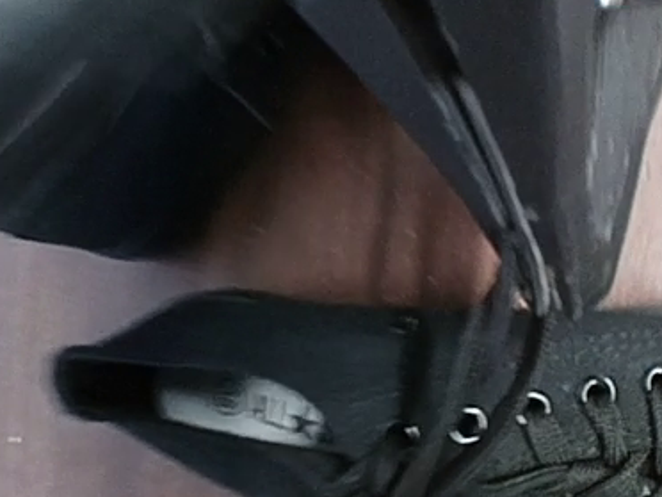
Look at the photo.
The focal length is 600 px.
the spot at (271, 187) farther than the spot at (646, 396) by:
9.1 cm.
the spot at (444, 316) farther than the spot at (440, 79) by:
6.1 cm.
the spot at (182, 428) farther than the spot at (548, 448) by:
4.7 cm.
the spot at (95, 289) camera range:
24.8 cm.
true distance the spot at (95, 289) to the spot at (440, 79):
20.4 cm.
